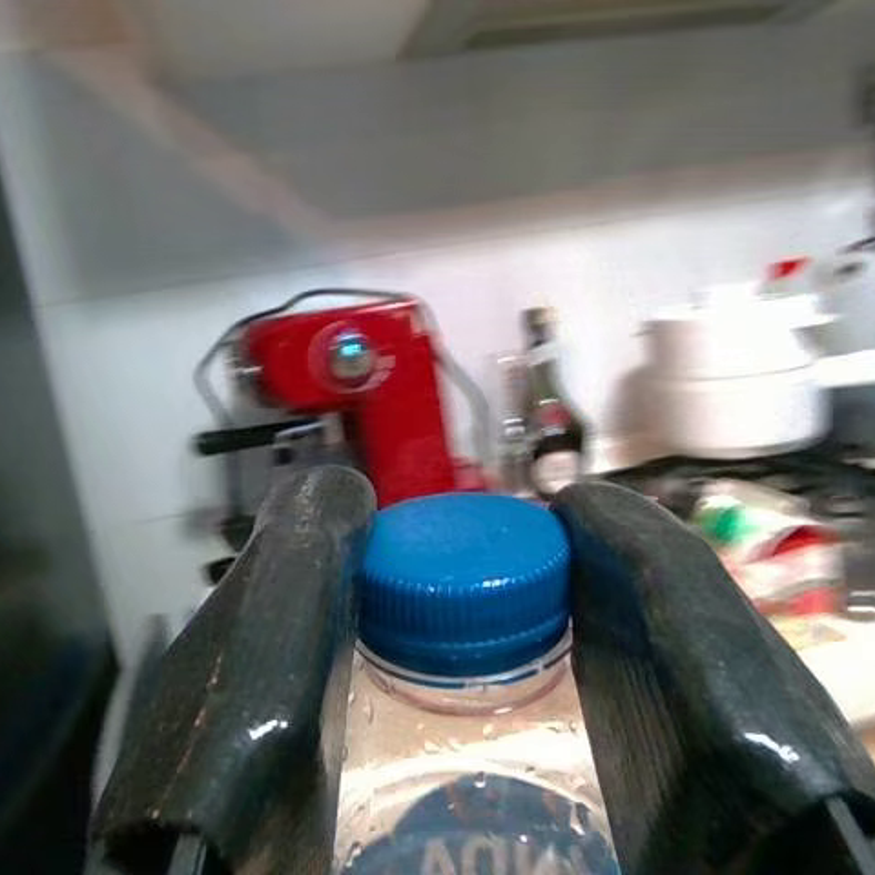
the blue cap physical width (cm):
2.4
